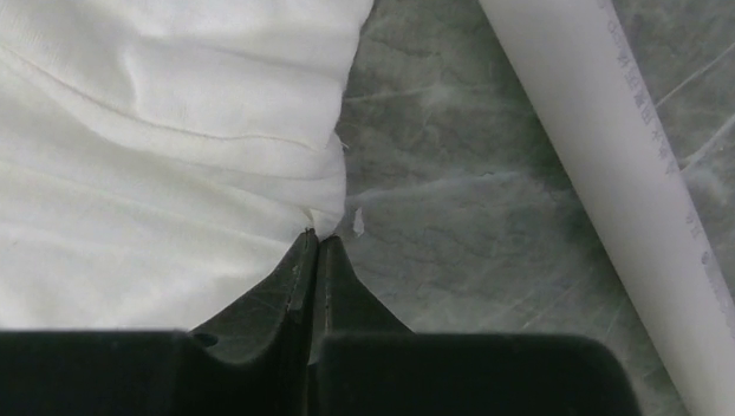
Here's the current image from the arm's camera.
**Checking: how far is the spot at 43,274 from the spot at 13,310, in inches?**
approx 0.6 inches

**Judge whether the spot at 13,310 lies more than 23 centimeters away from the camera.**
no

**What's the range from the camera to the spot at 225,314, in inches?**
3.4 inches, roughly.

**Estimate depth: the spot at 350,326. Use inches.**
Its depth is about 3.2 inches.

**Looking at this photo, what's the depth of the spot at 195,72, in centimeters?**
The camera is 12.9 centimeters from the spot at 195,72.

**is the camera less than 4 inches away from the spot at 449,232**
no

